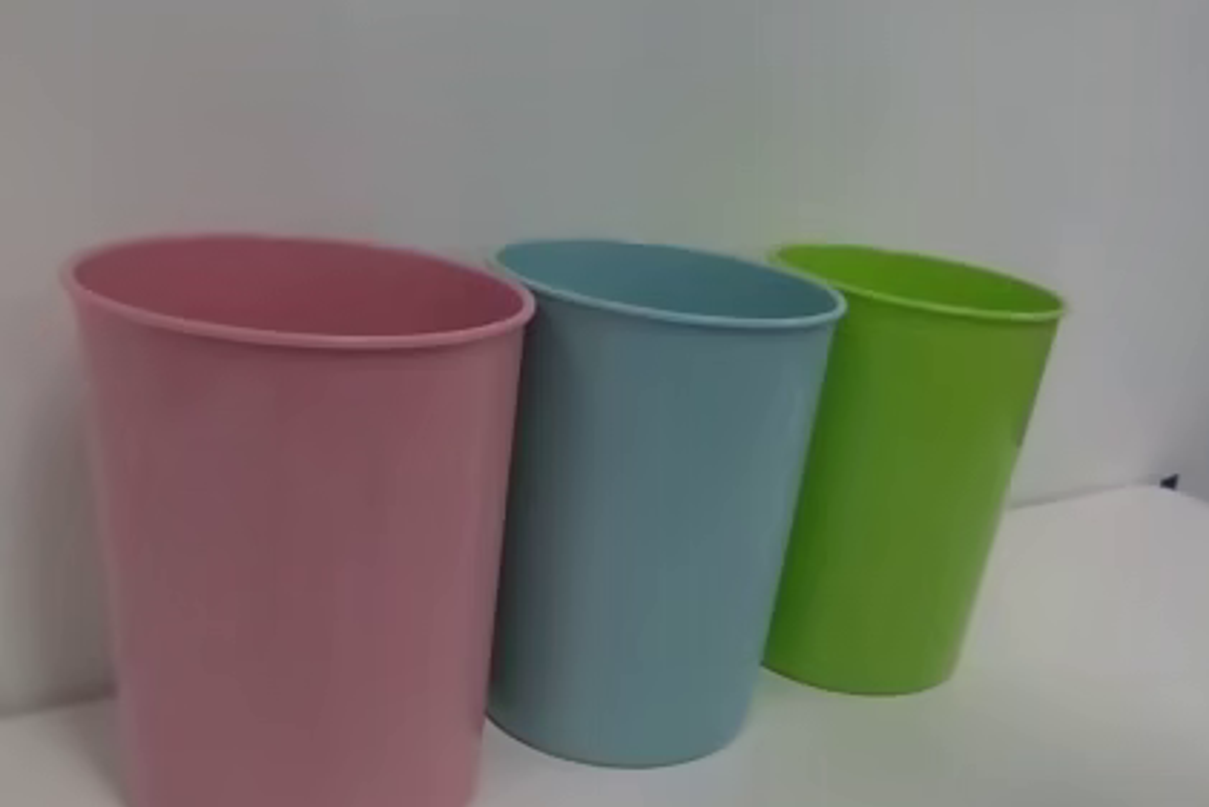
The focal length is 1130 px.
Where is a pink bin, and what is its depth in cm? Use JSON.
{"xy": [302, 504], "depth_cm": 37.4}
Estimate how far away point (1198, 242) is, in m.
0.931
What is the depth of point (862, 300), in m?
0.548
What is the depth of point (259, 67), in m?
0.465
